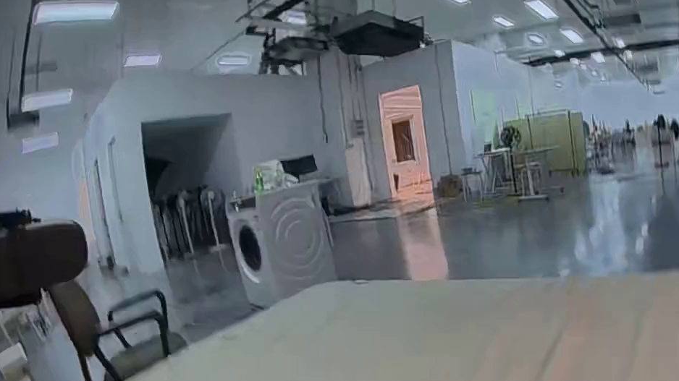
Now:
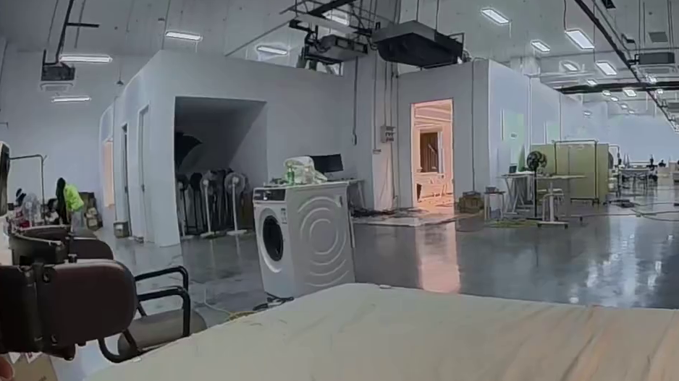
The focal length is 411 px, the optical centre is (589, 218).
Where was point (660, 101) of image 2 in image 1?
[630, 64]
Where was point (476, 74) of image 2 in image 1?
[440, 56]
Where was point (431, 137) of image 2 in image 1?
[403, 125]
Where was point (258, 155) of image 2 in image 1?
[232, 167]
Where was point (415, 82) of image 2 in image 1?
[379, 72]
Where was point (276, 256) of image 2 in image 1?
[255, 265]
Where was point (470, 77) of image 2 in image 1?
[435, 61]
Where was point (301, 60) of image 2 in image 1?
[262, 66]
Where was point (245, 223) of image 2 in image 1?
[225, 237]
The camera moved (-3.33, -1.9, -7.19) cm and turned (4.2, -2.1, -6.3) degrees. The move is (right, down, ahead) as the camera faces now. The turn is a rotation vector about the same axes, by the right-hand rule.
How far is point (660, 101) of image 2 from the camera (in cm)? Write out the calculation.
In image 1: (630, 64)
Lens distortion: too large to triangulate
Estimated depth ~ 744.1 cm
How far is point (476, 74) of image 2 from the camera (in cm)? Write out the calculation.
In image 1: (440, 56)
Lens distortion: too large to triangulate
Estimated depth ~ 724.4 cm
